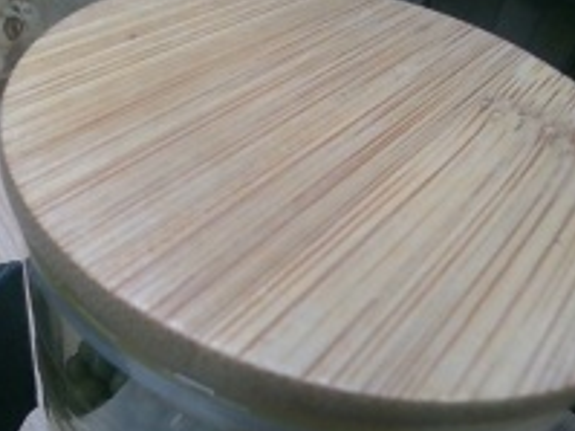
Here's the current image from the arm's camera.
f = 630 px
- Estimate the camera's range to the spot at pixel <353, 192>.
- 5.8 cm.
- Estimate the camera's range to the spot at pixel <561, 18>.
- 11.0 cm.
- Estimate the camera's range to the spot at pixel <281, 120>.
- 6.5 cm.
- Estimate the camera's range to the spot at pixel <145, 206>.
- 5.1 cm.
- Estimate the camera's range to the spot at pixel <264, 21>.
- 8.2 cm.
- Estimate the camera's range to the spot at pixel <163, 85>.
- 6.6 cm.
